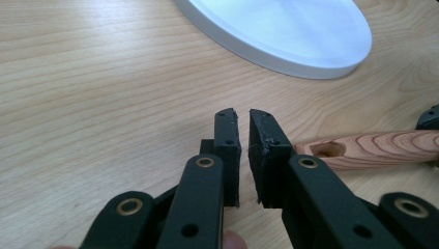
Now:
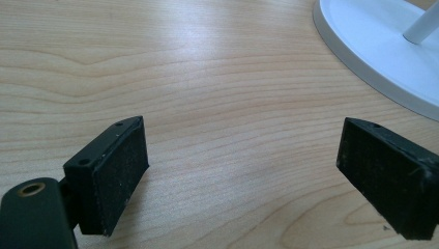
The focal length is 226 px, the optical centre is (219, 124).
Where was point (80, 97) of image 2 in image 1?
out of view
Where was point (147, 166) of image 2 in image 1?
on the gripper
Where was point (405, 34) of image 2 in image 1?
out of view
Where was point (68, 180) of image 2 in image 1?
on the gripper
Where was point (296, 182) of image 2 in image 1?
[93, 196]
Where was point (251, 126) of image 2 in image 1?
[32, 133]
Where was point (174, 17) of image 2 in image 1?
out of view
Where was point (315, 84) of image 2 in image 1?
[149, 58]
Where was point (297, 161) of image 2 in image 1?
[101, 166]
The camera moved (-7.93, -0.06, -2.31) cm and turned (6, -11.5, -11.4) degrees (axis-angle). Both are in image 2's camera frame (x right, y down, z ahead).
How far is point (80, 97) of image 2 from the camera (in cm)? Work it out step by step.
In image 1: out of view, so can't triangulate
Depth ≈ 11.9 cm
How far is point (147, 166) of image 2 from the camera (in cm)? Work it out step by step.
In image 1: it moves with the camera, so can't triangulate
Depth ≈ 10.6 cm
